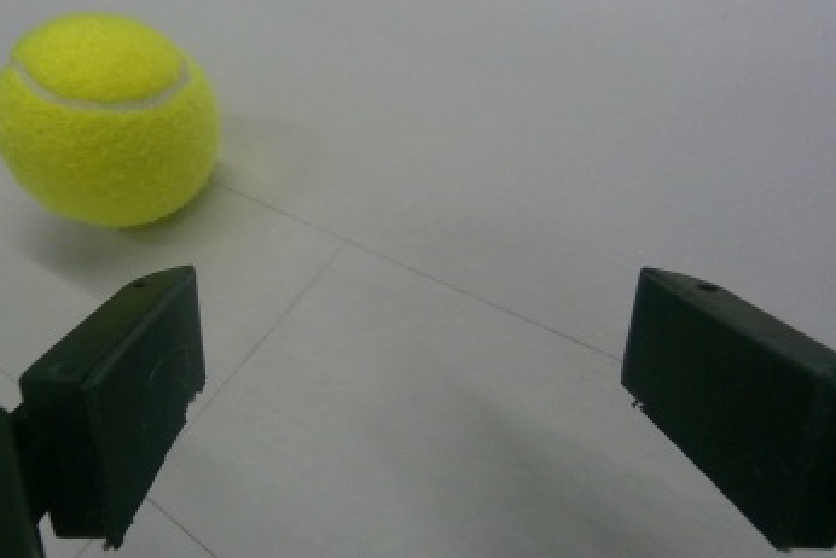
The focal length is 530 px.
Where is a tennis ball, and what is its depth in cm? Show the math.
Pixel: (102, 102)
Edges: (105, 15), (105, 225)
Size in the image = 225 − 15 = 210 px
Real size ≈ 6.2 cm
Distance = focal length × real size / size in the image = 530 × 6.2 / 210 = 15.6 cm
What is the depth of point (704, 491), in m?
0.116
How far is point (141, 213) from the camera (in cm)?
16.5
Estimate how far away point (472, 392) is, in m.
0.137
